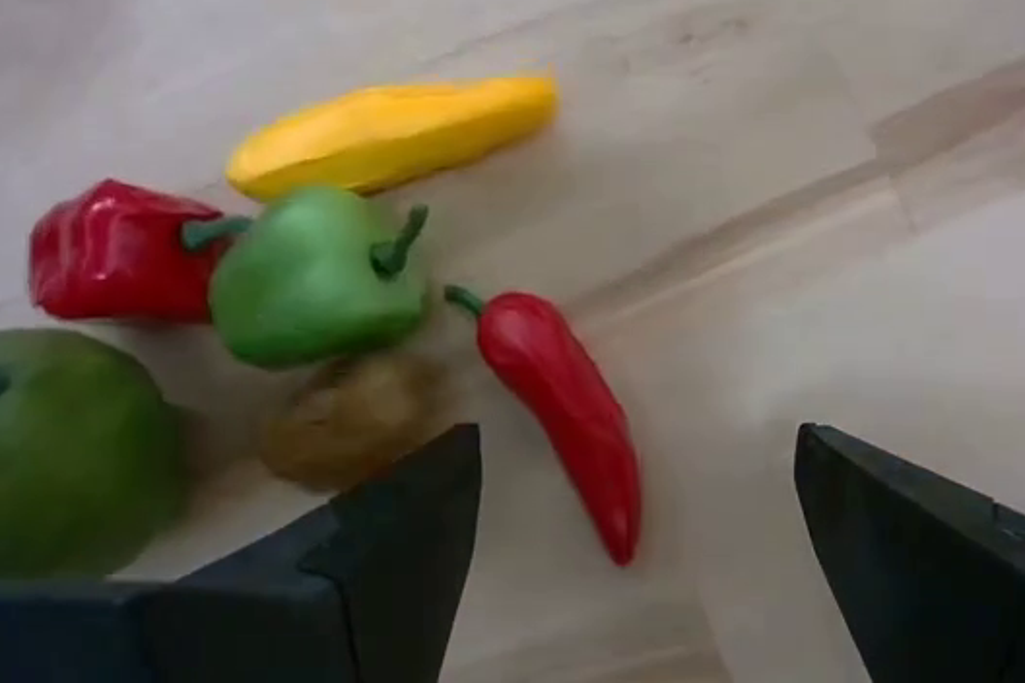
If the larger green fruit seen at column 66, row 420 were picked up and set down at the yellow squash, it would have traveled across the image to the right.
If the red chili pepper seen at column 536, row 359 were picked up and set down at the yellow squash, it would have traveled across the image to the left.
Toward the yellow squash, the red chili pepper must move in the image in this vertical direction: up.
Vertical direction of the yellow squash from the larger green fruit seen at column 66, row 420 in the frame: up
